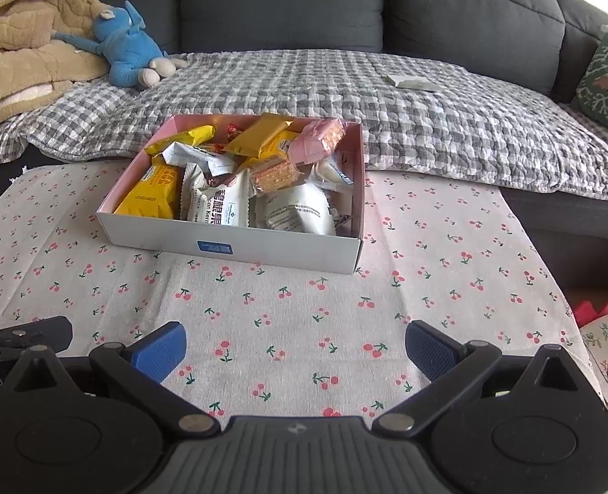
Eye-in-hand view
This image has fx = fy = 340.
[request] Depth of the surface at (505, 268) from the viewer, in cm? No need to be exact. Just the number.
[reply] 31
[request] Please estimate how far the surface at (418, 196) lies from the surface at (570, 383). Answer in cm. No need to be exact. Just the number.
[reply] 36
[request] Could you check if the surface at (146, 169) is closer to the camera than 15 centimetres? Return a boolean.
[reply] False
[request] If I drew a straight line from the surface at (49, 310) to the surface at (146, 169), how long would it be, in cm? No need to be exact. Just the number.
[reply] 20
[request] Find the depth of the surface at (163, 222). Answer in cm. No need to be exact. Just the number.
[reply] 28
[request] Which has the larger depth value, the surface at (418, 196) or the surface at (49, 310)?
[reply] surface at (418, 196)
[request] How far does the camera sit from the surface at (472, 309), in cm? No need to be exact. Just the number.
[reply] 27
